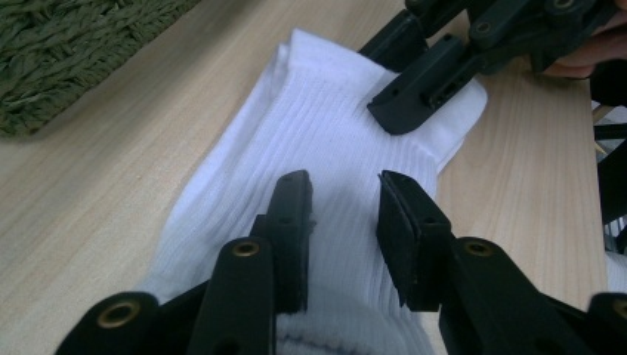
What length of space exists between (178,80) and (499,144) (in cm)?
15.7

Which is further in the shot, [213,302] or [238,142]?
[238,142]

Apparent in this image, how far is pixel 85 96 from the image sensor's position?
0.392ft

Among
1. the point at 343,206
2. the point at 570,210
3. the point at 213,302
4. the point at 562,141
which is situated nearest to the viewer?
the point at 213,302

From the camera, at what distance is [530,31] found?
0.112 m

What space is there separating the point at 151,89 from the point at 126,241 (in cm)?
6.2

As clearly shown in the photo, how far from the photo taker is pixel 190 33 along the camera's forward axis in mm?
147

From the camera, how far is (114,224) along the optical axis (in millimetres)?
102

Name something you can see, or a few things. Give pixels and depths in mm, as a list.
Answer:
- flat fabric (311, 139): 112 mm

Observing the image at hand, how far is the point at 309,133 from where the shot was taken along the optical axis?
0.113 m

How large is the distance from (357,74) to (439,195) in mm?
62

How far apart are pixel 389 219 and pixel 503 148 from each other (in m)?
0.113

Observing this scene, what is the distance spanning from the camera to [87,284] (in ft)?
0.304

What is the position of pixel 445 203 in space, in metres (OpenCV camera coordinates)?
(0.057, 0.011, 0.138)

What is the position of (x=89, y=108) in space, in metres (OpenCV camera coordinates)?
(-0.083, -0.026, 0.118)

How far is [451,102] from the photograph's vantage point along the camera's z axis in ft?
0.467

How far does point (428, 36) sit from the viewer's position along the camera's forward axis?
0.474ft

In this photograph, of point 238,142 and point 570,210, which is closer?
point 238,142
